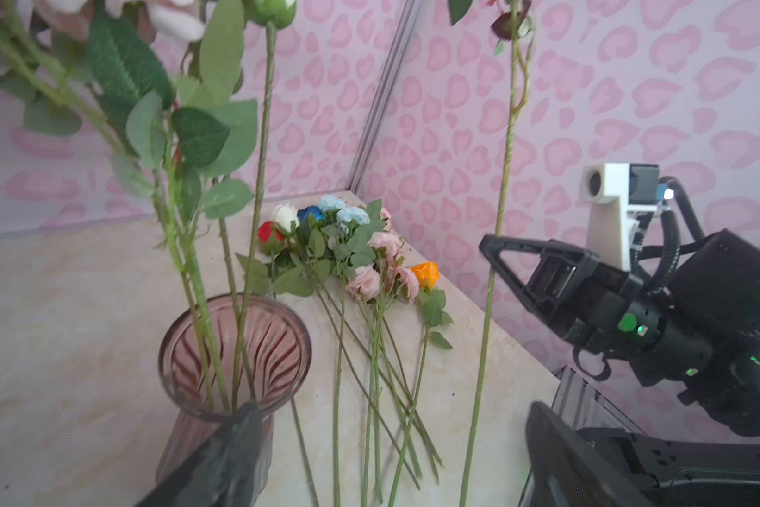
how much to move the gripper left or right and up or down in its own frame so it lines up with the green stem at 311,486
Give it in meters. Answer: You'd move 0.087m left and 0.303m down.
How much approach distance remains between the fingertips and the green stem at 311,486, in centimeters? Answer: 14.0cm or so.
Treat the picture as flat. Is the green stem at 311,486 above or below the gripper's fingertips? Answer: In the picture, the green stem at 311,486 is below the gripper's fingertips.
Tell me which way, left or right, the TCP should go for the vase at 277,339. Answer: Left, that's it.
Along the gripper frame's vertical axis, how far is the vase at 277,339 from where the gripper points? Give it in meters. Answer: Move the gripper 0.092m down.
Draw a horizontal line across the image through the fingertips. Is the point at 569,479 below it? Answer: Yes.
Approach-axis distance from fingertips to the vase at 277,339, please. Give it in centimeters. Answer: Something like 13.3cm.
